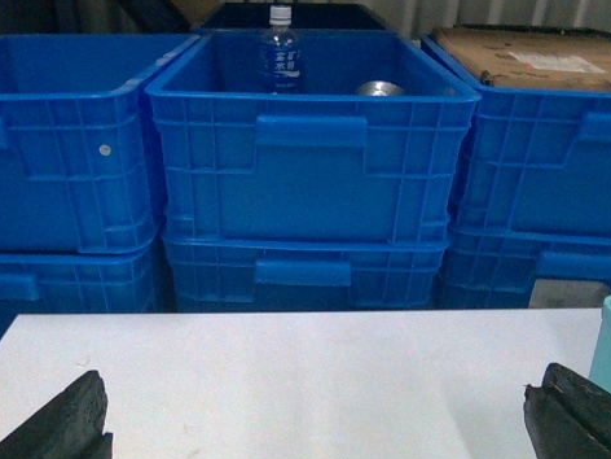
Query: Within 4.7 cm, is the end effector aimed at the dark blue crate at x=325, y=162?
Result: No
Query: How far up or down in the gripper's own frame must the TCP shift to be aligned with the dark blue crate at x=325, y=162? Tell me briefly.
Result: Move the gripper 11.0 cm down.
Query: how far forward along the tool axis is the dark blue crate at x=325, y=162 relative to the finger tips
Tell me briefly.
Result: About 41.5 cm.
